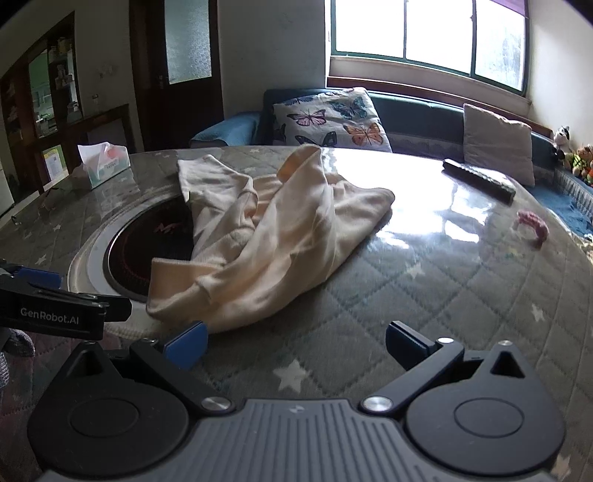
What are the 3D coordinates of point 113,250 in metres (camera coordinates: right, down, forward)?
(-0.230, -0.010, 0.294)

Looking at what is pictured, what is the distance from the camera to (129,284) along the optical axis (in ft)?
0.806

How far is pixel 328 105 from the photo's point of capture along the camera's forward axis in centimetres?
143.8

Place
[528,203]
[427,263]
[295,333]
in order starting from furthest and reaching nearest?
[528,203]
[427,263]
[295,333]

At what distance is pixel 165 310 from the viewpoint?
16.3 cm

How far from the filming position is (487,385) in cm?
5.4

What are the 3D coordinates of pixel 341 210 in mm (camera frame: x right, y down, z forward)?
(49, -51, 291)

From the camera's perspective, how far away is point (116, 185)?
1.501ft

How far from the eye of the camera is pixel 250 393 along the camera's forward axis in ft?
0.527

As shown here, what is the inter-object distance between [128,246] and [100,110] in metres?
2.662

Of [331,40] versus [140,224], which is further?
[331,40]

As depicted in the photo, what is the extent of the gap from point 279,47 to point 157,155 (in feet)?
5.037

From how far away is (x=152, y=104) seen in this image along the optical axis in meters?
1.973

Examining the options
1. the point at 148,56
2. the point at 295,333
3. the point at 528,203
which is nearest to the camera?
the point at 295,333

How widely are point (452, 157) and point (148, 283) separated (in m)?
1.919

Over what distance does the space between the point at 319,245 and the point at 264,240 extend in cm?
5.1

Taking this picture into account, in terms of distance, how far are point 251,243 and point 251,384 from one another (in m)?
0.107

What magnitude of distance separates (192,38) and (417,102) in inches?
77.11

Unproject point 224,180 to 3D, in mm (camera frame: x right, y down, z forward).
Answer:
(-114, -123, 418)

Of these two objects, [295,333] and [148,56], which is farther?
[148,56]

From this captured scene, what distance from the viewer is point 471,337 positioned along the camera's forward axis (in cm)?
18.4

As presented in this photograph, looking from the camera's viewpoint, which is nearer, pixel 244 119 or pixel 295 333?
pixel 295 333

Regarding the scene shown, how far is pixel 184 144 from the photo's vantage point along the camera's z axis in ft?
7.273
